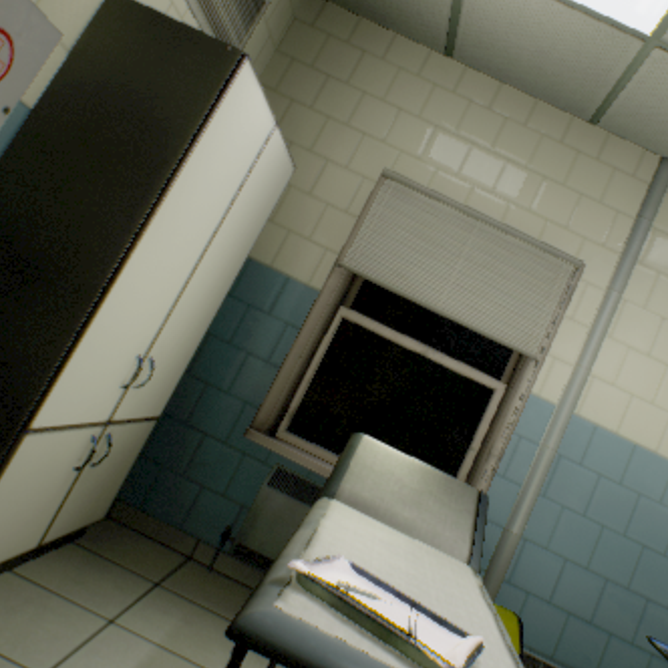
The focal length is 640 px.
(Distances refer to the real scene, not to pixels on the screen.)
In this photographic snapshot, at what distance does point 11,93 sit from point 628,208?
10.6 feet

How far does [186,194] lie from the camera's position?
246cm

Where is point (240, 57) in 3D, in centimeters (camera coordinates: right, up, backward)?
(-33, 102, -235)

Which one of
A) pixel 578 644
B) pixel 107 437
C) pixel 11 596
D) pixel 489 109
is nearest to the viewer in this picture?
pixel 11 596

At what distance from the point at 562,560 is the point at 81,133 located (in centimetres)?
316

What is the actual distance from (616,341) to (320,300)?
1.77 meters

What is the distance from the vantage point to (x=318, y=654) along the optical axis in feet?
4.73

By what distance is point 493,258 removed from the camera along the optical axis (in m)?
3.72

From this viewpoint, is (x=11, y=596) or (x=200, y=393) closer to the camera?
(x=11, y=596)

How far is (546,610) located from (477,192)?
2417mm

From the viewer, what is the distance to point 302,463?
367 cm

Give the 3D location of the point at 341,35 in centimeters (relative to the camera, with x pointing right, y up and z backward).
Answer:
(6, 192, -398)

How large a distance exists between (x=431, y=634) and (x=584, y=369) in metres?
2.30

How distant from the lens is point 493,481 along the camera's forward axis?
365cm

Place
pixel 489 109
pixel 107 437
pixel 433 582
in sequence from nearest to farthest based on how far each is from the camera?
pixel 433 582
pixel 107 437
pixel 489 109

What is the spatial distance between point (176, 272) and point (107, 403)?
0.58m

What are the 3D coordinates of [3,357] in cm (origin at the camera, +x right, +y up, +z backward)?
(-106, -6, -232)

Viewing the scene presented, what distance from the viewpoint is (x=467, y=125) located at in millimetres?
3845

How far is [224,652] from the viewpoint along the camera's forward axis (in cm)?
293

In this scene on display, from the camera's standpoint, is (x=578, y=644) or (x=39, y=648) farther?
(x=578, y=644)

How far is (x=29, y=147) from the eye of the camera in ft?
7.81

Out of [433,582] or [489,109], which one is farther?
[489,109]

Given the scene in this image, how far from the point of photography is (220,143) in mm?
2510
